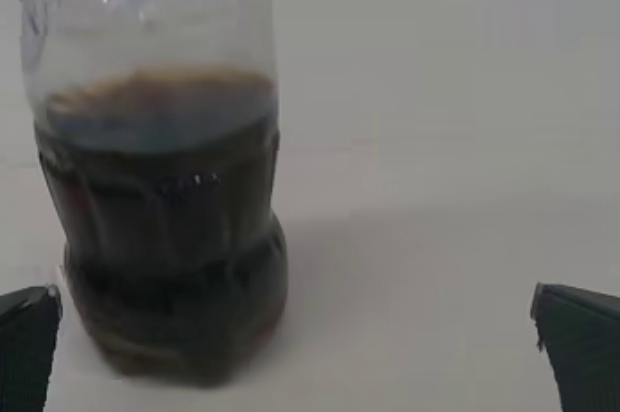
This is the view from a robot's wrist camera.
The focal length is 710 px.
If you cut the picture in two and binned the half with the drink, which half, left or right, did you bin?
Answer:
left
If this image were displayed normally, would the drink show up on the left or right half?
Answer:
left
